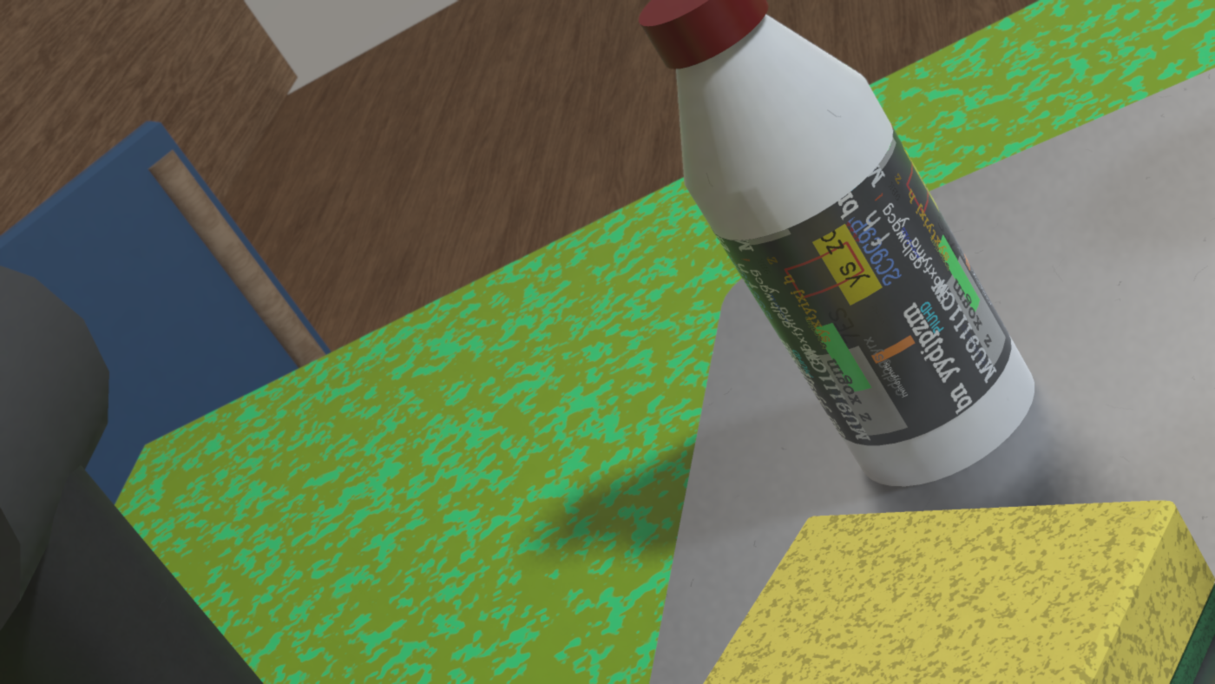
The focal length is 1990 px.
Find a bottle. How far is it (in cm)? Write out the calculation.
Location: (839, 242)
Endpoints: (739, 273), (918, 171)
Size in the image = sqrt((918 - 739)^2 + (273 - 171)^2) = 206 px
True size: about 5.3 cm
Depth = focal length * true size / size in the image = 1990 * 5.3 / 206 = 51.2 cm
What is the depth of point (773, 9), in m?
3.775
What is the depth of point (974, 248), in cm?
62.4
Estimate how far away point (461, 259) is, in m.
3.602
